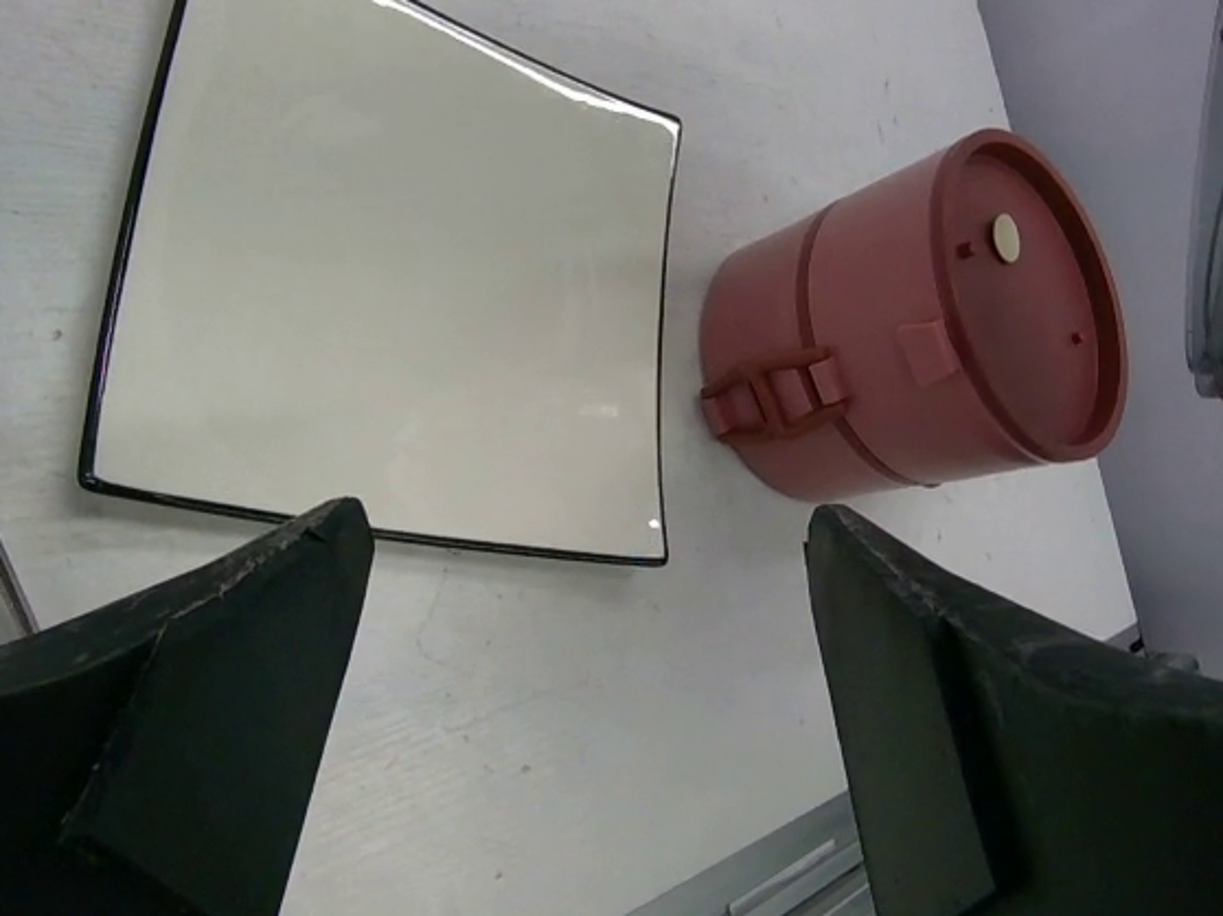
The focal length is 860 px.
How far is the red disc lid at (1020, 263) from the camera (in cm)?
35.4
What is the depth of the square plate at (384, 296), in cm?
34.5
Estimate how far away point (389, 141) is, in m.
0.338
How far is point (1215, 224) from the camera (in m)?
0.220
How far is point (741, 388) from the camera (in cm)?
39.4
